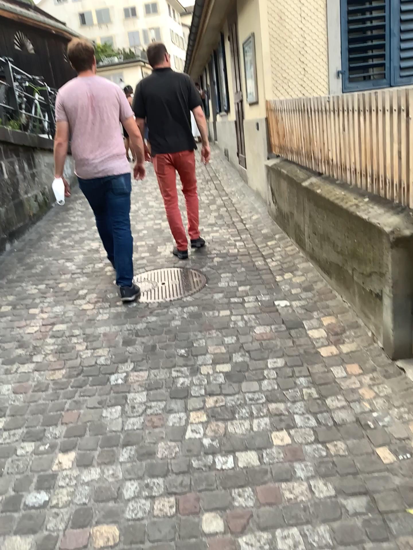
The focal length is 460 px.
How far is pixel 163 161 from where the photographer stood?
4027mm

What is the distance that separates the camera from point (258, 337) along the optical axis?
2.85 m

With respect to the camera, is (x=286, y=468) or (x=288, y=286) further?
(x=288, y=286)

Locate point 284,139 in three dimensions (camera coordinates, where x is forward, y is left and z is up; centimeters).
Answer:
(448, -75, 130)

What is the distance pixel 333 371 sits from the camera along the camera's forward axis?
2436 mm

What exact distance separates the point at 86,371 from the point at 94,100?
1.86m

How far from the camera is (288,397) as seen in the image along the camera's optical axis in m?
2.28

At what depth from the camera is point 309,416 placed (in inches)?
84.2

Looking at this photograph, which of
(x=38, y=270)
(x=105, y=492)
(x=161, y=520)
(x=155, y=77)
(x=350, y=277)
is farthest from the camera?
(x=38, y=270)

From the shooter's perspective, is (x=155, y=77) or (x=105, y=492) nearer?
(x=105, y=492)

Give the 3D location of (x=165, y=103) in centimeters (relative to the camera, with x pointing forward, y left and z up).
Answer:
(384, 35, 142)

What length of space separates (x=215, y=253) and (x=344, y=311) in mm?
1615

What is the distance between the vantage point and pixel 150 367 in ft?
8.63

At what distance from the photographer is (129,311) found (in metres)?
3.35

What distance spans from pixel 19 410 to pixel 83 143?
1.84 m

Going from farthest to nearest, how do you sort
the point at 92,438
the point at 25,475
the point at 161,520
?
the point at 92,438
the point at 25,475
the point at 161,520

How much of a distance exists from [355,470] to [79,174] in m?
2.62

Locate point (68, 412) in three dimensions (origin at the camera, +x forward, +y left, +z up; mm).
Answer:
(2314, 697, -701)

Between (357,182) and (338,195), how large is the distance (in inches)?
10.3

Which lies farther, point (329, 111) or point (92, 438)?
point (329, 111)

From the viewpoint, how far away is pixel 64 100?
3.22 m

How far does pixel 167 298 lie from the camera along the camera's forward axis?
351 centimetres

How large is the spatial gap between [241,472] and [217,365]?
0.80 m
